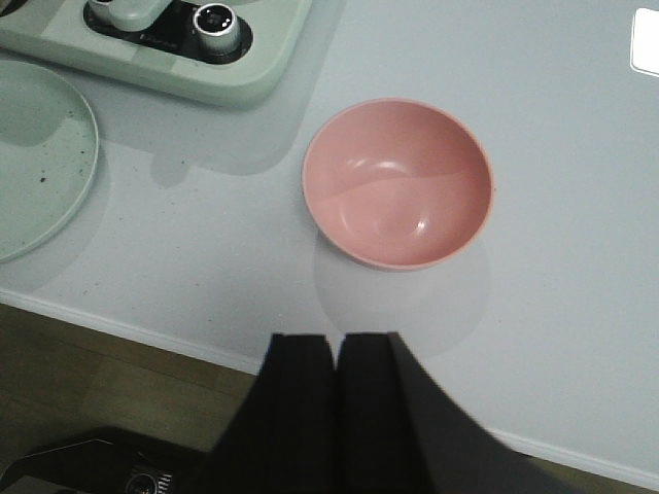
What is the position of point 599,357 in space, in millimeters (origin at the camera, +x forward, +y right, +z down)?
(370, 198, 89)

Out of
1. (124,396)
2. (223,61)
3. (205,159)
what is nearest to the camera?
(223,61)

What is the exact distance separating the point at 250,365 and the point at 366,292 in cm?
10.0

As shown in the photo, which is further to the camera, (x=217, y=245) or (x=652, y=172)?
(x=652, y=172)

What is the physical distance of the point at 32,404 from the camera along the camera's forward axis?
3.449 ft

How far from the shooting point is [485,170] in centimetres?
35.7

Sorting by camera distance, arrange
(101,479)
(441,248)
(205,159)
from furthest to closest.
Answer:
(101,479), (205,159), (441,248)

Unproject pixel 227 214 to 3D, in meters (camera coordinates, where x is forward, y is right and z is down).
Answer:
(0.404, -0.079, -0.016)

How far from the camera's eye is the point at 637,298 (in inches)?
15.29

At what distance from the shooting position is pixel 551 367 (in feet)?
1.201

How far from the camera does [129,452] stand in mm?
965

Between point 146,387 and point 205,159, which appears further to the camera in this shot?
point 146,387

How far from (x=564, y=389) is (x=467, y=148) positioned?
7.24 inches

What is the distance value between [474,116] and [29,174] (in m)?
0.372

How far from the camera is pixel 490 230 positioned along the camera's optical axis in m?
0.406

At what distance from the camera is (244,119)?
438mm

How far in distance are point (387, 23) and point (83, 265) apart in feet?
1.127

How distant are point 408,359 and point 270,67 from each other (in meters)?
0.332

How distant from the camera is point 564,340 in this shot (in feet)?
1.228

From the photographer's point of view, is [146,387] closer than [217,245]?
No

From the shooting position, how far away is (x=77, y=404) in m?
1.052

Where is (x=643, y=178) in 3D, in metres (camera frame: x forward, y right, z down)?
(0.428, 0.265, -0.047)

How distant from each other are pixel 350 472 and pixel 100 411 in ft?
3.705
